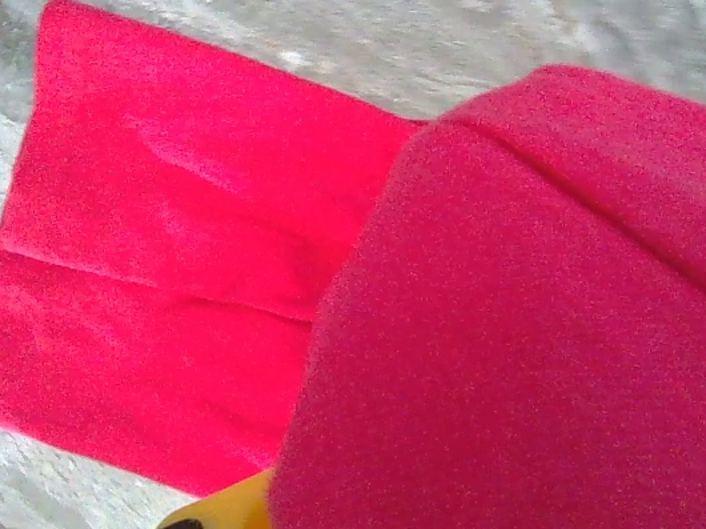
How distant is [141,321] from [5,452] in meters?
0.110

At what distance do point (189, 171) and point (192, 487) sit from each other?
0.510ft

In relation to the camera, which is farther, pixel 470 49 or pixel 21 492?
pixel 21 492

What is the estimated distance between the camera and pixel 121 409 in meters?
0.262

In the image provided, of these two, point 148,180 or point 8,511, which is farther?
point 8,511

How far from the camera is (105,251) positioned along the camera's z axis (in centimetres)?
25.8

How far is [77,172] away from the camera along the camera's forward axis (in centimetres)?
26.0

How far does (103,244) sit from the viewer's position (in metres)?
0.258

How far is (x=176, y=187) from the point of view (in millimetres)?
252

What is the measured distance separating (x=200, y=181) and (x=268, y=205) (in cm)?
3.5

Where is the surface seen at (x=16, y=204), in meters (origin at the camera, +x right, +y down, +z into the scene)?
(-0.169, -0.030, 0.268)

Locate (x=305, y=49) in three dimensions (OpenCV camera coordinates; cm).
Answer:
(-2.3, -10.3, 25.0)

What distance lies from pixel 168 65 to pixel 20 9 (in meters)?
0.087

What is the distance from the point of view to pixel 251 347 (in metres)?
0.249

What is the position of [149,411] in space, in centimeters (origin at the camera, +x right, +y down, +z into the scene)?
(-10.0, 7.2, 26.0)

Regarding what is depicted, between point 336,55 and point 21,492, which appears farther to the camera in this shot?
point 21,492

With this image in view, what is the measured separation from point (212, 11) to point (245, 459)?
21.8 centimetres

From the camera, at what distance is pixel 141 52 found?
0.837 ft

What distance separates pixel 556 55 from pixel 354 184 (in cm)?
11.0

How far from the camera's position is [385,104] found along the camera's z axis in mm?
246

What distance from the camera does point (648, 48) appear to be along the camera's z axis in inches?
9.00
